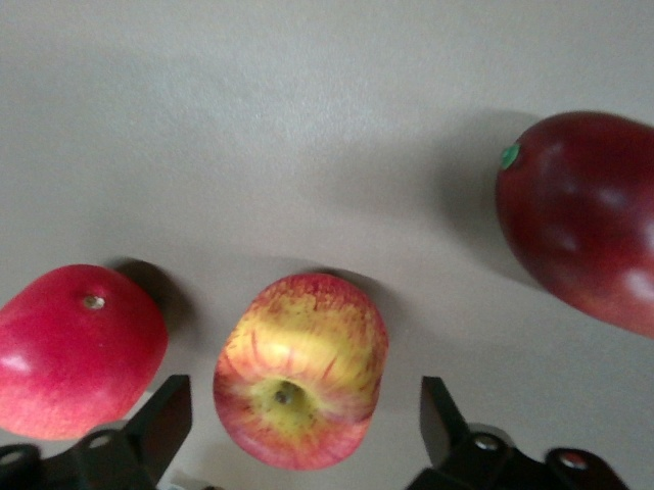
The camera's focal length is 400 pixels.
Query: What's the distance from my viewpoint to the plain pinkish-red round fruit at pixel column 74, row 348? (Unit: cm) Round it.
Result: 16cm.
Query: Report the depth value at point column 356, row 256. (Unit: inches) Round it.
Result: 7in.
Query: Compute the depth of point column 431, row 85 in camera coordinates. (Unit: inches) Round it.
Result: 6in.
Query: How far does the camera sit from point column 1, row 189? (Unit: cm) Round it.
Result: 22cm.
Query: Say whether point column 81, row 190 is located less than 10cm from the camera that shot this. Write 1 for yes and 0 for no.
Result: 0
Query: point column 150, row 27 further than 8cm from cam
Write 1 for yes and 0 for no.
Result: 1
